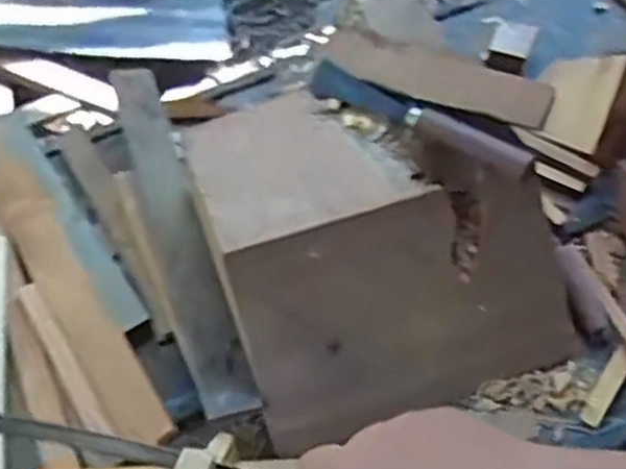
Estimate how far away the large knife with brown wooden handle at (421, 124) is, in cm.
82.3
